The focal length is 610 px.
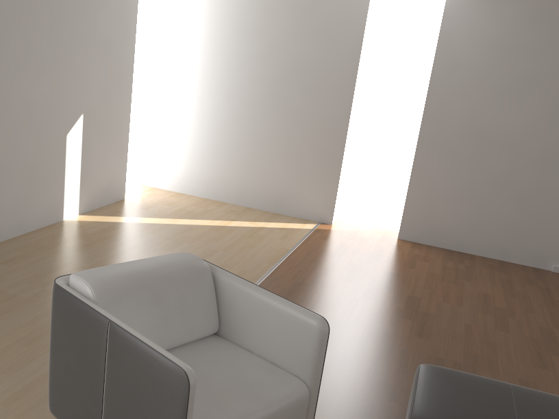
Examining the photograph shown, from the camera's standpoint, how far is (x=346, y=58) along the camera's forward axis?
6.13m

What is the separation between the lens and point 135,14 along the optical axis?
5.88 meters

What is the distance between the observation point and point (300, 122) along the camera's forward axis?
21.0ft

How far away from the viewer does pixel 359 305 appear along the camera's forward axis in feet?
14.5

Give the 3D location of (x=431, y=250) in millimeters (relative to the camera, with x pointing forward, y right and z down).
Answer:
(6064, 1506, 413)

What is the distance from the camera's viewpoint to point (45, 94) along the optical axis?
15.8 feet

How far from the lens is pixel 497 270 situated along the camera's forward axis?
5.74 metres

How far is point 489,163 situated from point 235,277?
3.94 m

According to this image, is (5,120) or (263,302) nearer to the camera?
(263,302)

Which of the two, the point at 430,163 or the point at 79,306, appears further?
the point at 430,163

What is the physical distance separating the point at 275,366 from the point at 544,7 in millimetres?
4526

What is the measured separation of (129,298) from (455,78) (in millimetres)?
4410

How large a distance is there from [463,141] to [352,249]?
152 cm

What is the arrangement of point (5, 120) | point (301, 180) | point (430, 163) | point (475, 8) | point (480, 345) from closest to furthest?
point (480, 345) → point (5, 120) → point (475, 8) → point (430, 163) → point (301, 180)

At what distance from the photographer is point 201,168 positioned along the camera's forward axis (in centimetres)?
682

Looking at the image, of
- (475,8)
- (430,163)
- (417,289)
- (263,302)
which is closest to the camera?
(263,302)

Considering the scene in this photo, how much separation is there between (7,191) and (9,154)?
29 cm

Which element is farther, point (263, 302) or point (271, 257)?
point (271, 257)

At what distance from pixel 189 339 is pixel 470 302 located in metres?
2.84

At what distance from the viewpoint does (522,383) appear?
3599 millimetres

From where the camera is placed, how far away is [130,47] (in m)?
5.91

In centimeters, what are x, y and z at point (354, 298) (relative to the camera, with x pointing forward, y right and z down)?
(454, 56, 66)

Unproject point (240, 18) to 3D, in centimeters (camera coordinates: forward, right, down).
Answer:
(635, -41, -198)
